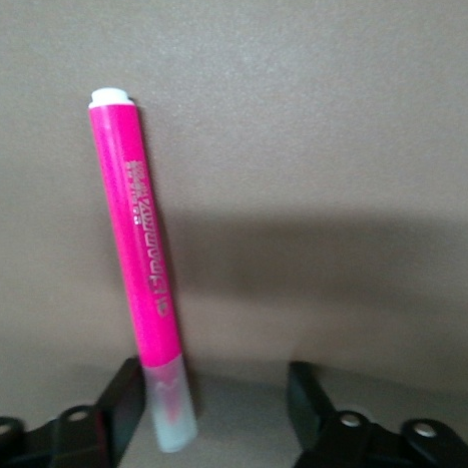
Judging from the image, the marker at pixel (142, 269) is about 14cm long.
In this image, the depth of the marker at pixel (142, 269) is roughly 14cm.
